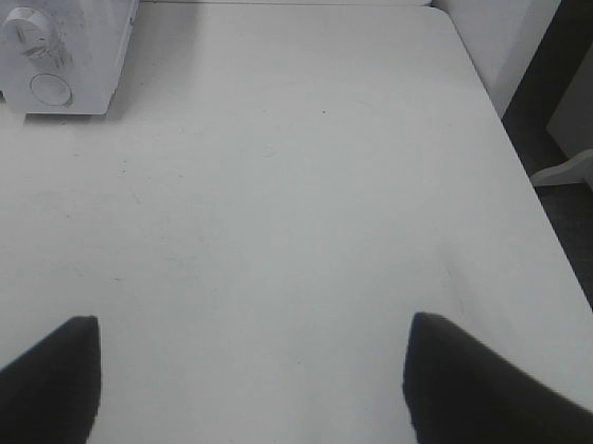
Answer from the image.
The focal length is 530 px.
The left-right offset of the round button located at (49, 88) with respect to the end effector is 18 centimeters left.
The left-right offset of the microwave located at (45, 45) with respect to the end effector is 16 centimeters left.
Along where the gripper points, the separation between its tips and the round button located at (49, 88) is 40 centimeters.
